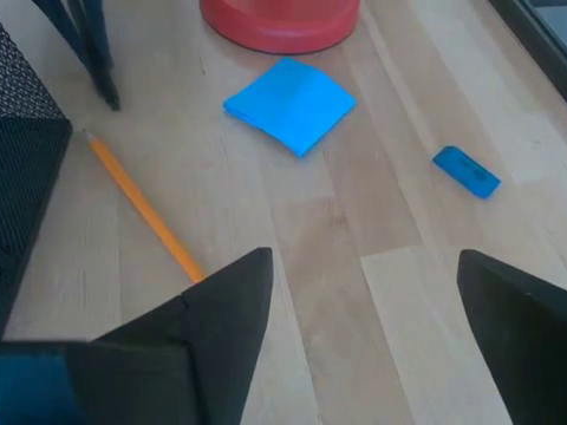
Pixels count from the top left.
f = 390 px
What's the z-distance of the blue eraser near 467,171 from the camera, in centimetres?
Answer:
29 centimetres
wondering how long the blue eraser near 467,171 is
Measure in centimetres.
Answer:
5 centimetres
